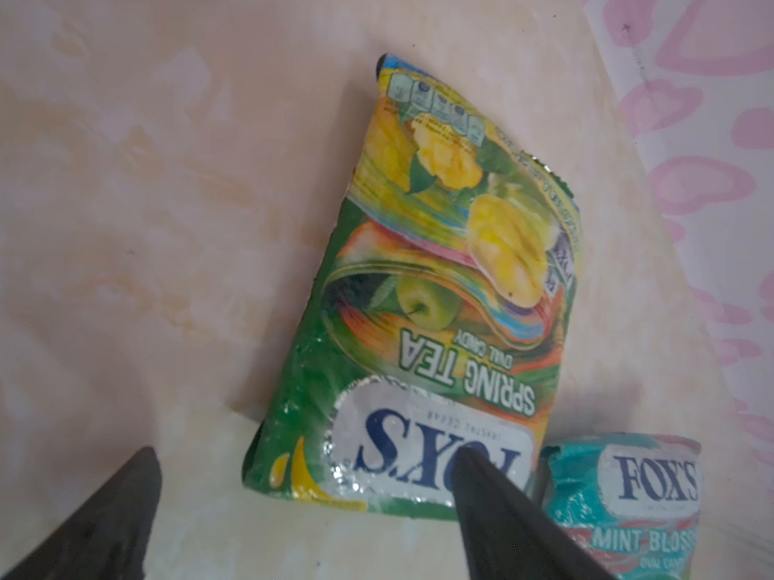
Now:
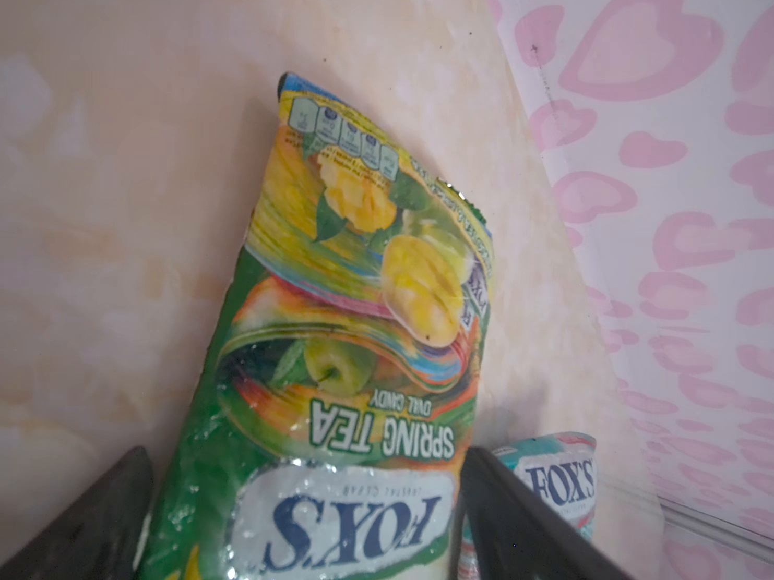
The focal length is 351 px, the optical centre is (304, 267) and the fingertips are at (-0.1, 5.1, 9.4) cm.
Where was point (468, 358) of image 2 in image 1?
[551, 324]
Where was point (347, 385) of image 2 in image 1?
[433, 320]
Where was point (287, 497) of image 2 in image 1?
[378, 409]
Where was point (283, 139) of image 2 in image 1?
[382, 107]
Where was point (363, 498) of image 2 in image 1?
[445, 427]
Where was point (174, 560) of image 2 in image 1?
[285, 443]
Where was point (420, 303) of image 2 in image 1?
[503, 260]
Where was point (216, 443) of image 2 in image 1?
[319, 355]
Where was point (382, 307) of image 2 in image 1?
[467, 257]
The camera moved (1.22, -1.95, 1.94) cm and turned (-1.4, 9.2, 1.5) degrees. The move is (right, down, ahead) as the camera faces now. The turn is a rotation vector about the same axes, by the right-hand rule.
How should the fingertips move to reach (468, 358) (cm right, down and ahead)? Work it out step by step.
In image 1: (551, 324)
Lens distortion: small
With the camera's turn undone = (551, 324) rotated by (1.4, -9.2, -1.5) degrees = (475, 305)
Parallax in y = 305 - 358 = -53 px
Pixels from centre = 305 - 267 = 38 px
Depth = (focal length * move down - pixels from centre * move ahead) / parallax = (351 * (-1.95) - 38 * 1.94) / (-53) = (-684.45 - 73.72) / (-53) = -758.17 / (-53) = 14.3 cm
Right of the camera: about 6.7 cm
Down from the camera: about 3.5 cm
Offset = (right, down, depth) - fingertips = (6.7, 3.5, 14.3) - (-0.1, 5.1, 9.4) = (6.8, -1.6, 4.9) cm
Would closing now pinch that exact spot? no
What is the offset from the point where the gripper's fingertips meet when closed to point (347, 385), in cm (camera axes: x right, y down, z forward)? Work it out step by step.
In image 1: (433, 320)
Lens distortion: small
With the camera's turn undone = (433, 320) rotated by (1.4, -9.2, -1.5) degrees = (373, 307)
Parallax in y = 307 - 385 = -78 px
Pixels from centre = 307 - 267 = 40 px
Depth = (focal length * move down - pixels from centre * move ahead) / parallax = (351 * (-1.95) - 40 * 1.94) / (-78) = (-684.45 - 77.6) / (-78) = -762.05 / (-78) = 9.8 cm
Right of the camera: about 1.2 cm
Down from the camera: about 3.1 cm
Offset = (right, down, depth) - fingertips = (1.2, 3.1, 9.8) - (-0.1, 5.1, 9.4) = (1.3, -2.0, 0.4) cm
Would closing now pinch that exact spot? maybe
